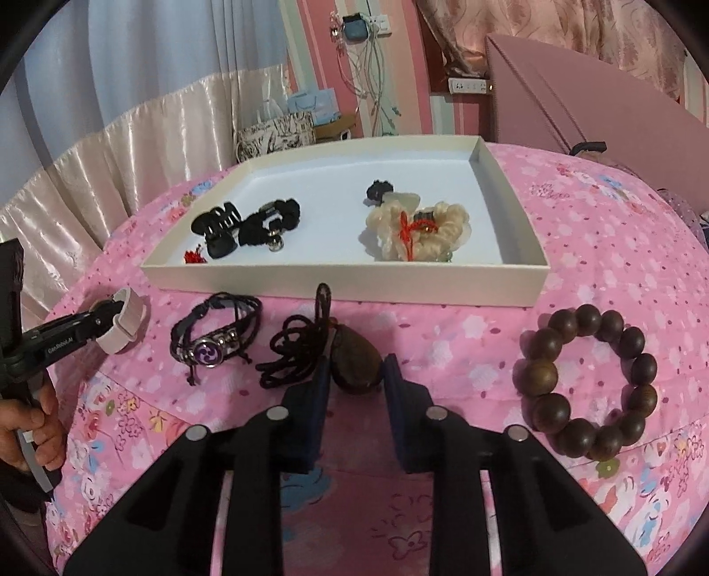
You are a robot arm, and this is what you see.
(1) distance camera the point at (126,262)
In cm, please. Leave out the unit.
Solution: 28.2
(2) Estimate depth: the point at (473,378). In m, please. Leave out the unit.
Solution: 0.120
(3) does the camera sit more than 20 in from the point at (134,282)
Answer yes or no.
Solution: No
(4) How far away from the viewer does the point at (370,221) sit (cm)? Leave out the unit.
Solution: 18.1
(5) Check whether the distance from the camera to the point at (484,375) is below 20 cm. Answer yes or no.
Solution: Yes
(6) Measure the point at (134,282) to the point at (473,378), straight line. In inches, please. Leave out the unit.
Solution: 13.8
